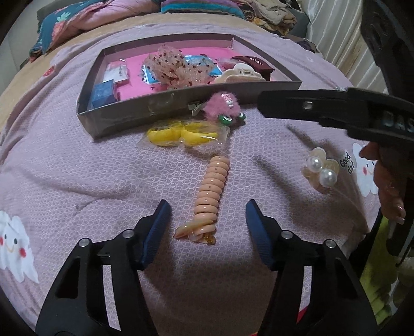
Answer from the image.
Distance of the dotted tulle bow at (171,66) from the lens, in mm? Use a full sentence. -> From the viewpoint of this photo, the dotted tulle bow at (171,66) is 179 mm away.
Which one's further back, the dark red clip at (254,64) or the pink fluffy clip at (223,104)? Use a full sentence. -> Comparing the pink fluffy clip at (223,104) and the dark red clip at (254,64), the more distant object is the dark red clip.
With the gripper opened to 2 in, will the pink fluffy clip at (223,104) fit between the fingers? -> Yes.
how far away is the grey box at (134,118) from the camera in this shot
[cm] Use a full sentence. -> From where the picture was taken, the grey box at (134,118) is about 14.5 cm away.
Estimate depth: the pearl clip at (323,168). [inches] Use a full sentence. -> Looking through the camera, the pearl clip at (323,168) is about 5.5 in away.
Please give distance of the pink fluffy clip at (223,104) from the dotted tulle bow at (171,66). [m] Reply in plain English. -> Straight-line distance, the pink fluffy clip at (223,104) to the dotted tulle bow at (171,66): 0.100 m.
